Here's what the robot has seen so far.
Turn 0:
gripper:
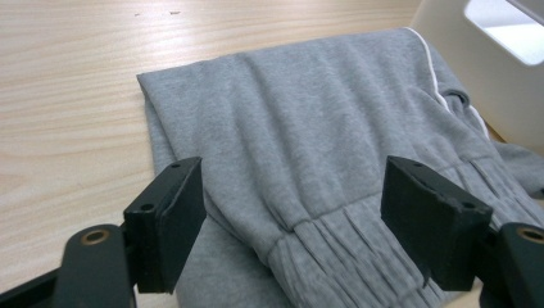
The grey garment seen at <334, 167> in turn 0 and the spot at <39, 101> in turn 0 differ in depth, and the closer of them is the grey garment seen at <334, 167> in turn 0.
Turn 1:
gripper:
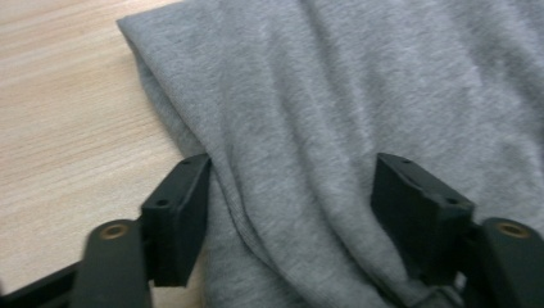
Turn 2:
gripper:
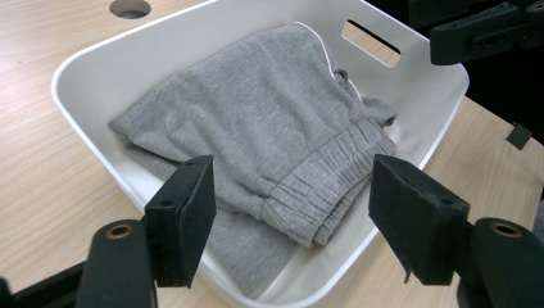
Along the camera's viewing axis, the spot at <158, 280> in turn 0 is 2.6 in out.
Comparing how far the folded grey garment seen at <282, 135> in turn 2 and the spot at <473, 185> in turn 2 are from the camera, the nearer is the folded grey garment seen at <282, 135> in turn 2.
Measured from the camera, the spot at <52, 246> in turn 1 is 3.9 in away.
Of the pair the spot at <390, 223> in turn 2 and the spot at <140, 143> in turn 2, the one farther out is the spot at <140, 143> in turn 2.
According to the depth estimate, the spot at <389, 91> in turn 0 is 7.4 in from the camera.
